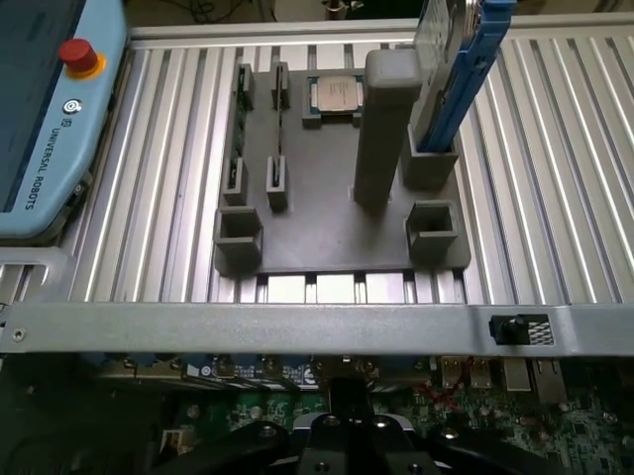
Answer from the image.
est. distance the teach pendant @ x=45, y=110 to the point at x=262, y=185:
0.21 m
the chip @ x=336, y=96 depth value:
0.37 m
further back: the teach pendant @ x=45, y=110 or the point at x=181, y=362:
the teach pendant @ x=45, y=110
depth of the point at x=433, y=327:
0.13 m
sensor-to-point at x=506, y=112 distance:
0.38 m
